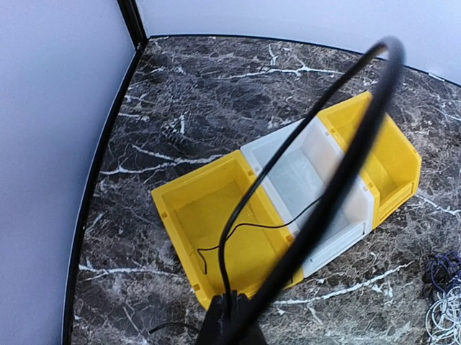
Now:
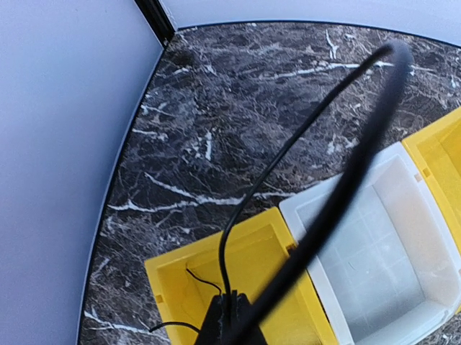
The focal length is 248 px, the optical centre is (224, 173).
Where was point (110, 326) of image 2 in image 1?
[105, 272]
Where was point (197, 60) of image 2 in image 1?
[169, 63]
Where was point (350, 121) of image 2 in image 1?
[283, 108]
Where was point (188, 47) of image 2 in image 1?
[161, 52]
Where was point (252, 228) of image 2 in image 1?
[224, 162]
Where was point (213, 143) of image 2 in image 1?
[185, 122]
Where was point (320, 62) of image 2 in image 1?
[263, 68]
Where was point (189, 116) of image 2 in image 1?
[166, 103]
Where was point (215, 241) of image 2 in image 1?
[201, 171]
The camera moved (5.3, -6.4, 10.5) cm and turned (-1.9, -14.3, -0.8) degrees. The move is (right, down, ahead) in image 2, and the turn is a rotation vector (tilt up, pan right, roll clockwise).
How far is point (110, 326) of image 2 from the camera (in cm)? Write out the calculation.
In image 1: (105, 272)
Lens distortion: too large to triangulate
Depth by eye ≈ 25.6 cm
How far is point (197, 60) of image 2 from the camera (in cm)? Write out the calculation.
In image 1: (169, 63)
Lens distortion: too large to triangulate
Depth by eye ≈ 37.4 cm
